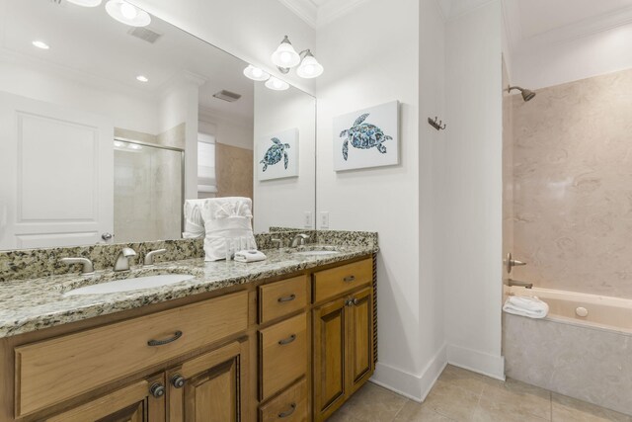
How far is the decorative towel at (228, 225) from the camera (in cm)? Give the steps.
Edge pixels: (224, 197), (224, 259)
Actual size ≈ 33.3 cm
Apparent size = 259 - 197 = 62 px
Focal length ≈ 290 px
Depth = focal length × actual size / apparent size = 290 × 33.3 / 62 = 155.8 cm
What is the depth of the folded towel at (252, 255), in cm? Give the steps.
Edge pixels: (233, 258), (266, 256)
Actual size ≈ 16.4 cm
Apparent size = √((266 - 233)² + (258 - 256)²) = 33 px
Depth = focal length × actual size / apparent size = 290 × 16.4 / 33 = 144.1 cm
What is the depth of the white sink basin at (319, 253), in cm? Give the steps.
Edge pixels: (295, 253), (338, 253)
Actual size ≈ 27.4 cm
Apparent size = 338 - 295 = 43 px
Depth = focal length × actual size / apparent size = 290 × 27.4 / 43 = 184.8 cm
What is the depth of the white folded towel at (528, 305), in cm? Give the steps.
Edge pixels: (504, 301), (549, 310)
Actual size ≈ 31.2 cm
Apparent size = √((549 - 504)² + (310 - 301)²) = 46 px
Depth = focal length × actual size / apparent size = 290 × 31.2 / 46 = 196.7 cm
